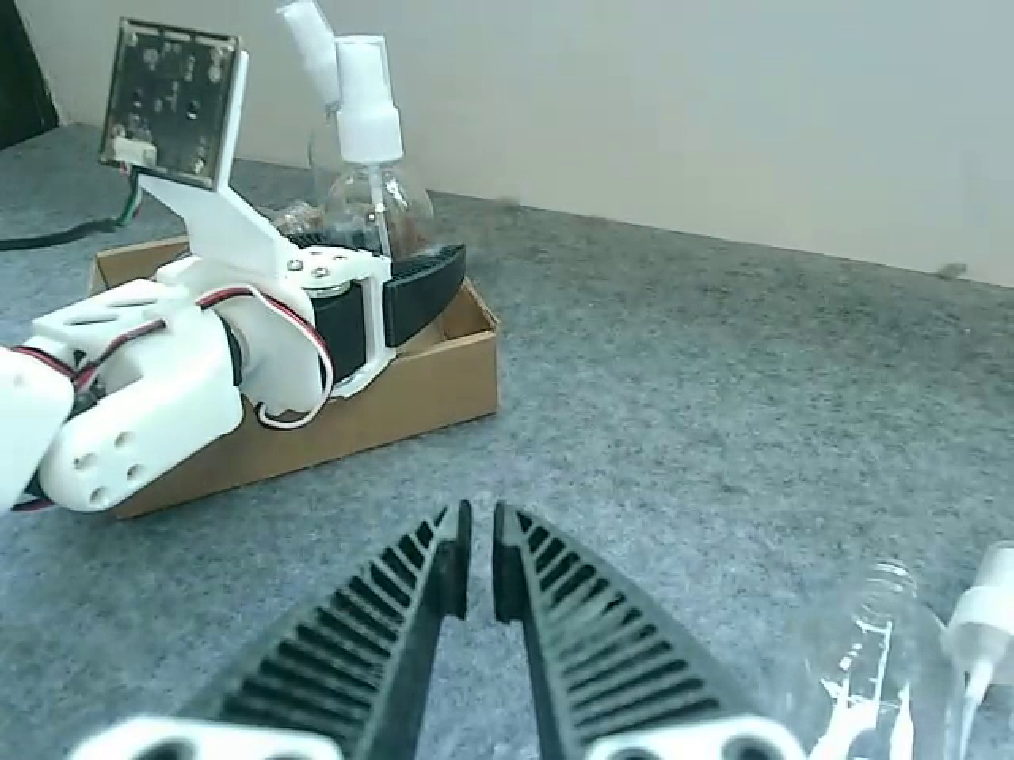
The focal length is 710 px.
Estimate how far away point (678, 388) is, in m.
0.316
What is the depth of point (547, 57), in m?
0.423
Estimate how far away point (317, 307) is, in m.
0.223
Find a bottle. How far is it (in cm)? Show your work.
Location: (864, 684)
Edge pixels: (781, 660), (948, 660)
Size in the image = 948 − 781 = 167 px
Actual size ≈ 4.9 cm
Distance = focal length × actual size ÷ size in the image = 710 × 4.9 ÷ 167 = 20.8 cm
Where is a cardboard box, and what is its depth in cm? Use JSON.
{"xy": [438, 383], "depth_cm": 28.2}
